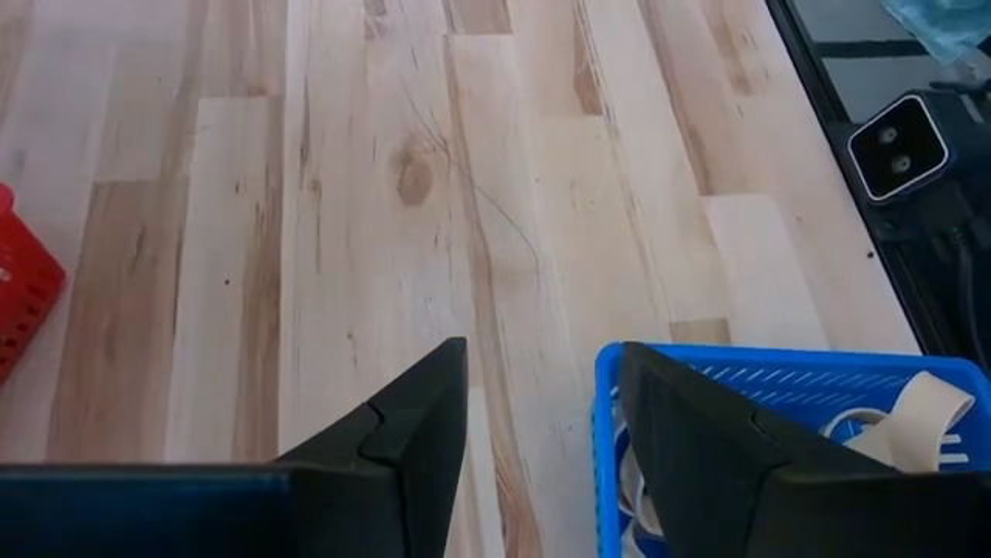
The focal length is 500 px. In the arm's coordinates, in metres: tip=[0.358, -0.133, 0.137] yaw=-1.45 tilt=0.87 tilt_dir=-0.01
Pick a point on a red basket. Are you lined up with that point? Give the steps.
Red basket: pixel (33, 273)
Spot straight below the gripper: (484, 465)
Offset right in the picture ≈ -0.186 m
Offset up in the picture ≈ 0.065 m
Picture right, in the arm's axes = (cos(yaw), sin(yaw)) = (cos(-1.45), sin(-1.45)) = (0.121, -0.993)
Picture up, in the arm's axes = (-sin(yaw), cos(yaw)) = (0.993, 0.121)
Move = offset right × picture right + offset up × picture up = -0.186 × (0.121, -0.993) + 0.065 × (0.993, 0.121) = (0.042, 0.193) m
New position = tip + move = (0.358, -0.133) + (0.042, 0.193) = (0.400, 0.060) m
Length of the move = √(0.042² + 0.193²) = 0.198 m
Lined up (within 0.02 m)? 0.198 ≥ 0.02, so no
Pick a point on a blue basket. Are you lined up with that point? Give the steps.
Blue basket: pixel (810, 385)
Spot straight below the gripper: (484, 465)
Offset right in the picture ≈ 0.126 m
Offset up in the picture ≈ 0.024 m
Picture right, in the arm's axes = (cos(yaw), sin(yaw)) = (cos(-1.45), sin(-1.45)) = (0.121, -0.993)
Picture up, in the arm's axes = (-sin(yaw), cos(yaw)) = (0.993, 0.121)
Move = offset right × picture right + offset up × picture up = 0.126 × (0.121, -0.993) + 0.024 × (0.993, 0.121) = (0.039, -0.122) m
New position = tip + move = (0.358, -0.133) + (0.039, -0.122) = (0.397, -0.255) m
Length of the move = √(0.039² + (-0.122)²) = 0.128 m
Lined up (within 0.02 m)? 0.128 ≥ 0.02, so no
